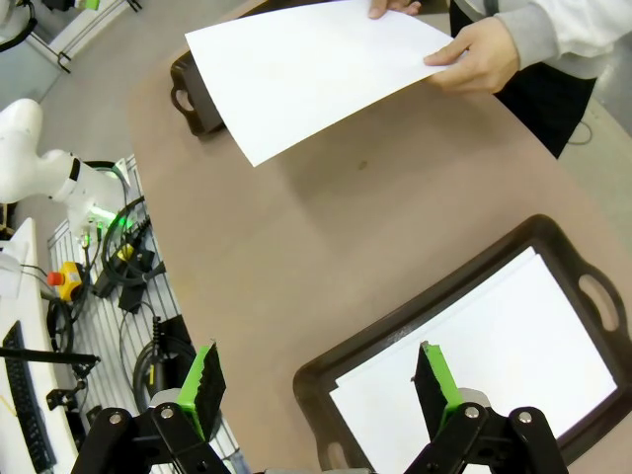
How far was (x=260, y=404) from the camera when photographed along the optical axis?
450 millimetres

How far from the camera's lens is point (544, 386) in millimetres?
347

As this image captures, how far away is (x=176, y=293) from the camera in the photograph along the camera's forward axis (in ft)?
1.780

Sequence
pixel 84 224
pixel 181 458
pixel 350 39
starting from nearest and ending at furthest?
pixel 181 458, pixel 350 39, pixel 84 224

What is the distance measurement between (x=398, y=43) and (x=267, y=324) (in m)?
0.403

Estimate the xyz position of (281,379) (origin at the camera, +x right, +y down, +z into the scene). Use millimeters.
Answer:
(-49, 176, 452)

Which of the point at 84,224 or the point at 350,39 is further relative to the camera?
the point at 84,224

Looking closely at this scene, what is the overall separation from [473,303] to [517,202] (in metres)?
0.151

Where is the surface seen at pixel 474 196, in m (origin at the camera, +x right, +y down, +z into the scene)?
(0.209, -0.070, 0.444)

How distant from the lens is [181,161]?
2.048 feet

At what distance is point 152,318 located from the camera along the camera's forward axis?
28.05 inches

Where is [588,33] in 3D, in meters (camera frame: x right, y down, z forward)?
(0.333, -0.266, 0.286)

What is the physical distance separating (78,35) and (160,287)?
417.0 cm

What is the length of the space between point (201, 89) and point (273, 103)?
433mm

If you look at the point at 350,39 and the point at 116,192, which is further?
the point at 116,192

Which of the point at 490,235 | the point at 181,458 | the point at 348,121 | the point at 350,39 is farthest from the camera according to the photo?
the point at 348,121

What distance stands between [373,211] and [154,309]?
526 mm

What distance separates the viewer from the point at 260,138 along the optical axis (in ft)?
1.010

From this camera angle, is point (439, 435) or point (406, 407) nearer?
point (439, 435)

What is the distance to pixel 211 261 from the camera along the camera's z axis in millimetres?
538

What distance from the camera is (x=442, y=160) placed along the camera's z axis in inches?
18.58

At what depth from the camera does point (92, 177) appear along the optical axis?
72.8cm

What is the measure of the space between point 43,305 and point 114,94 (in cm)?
226.6
